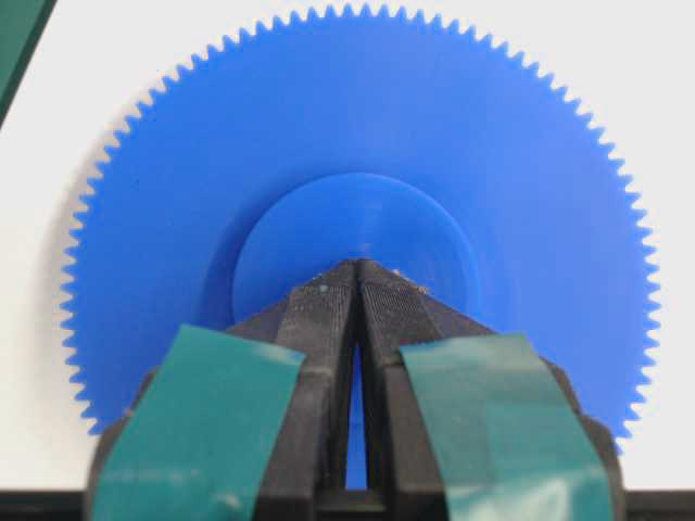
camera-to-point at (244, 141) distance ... 7in
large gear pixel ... (358, 131)
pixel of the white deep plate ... White deep plate not found
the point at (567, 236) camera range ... 7in
